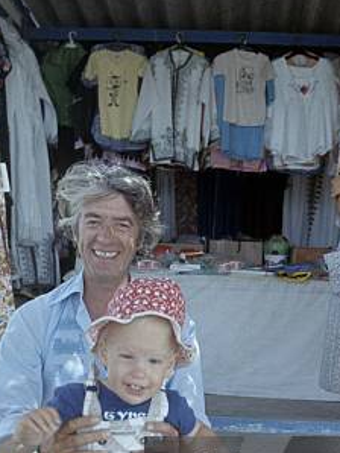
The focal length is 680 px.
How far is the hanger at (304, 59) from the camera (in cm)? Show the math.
Endpoints: (284, 55), (319, 60)
Actual size ≈ 25.6 cm
Size in the image = √((319 − 284)² + (60 − 55)²) = 35 px
Distance = focal length × actual size ÷ size in the image = 680 × 25.6 ÷ 35 = 497.4 cm
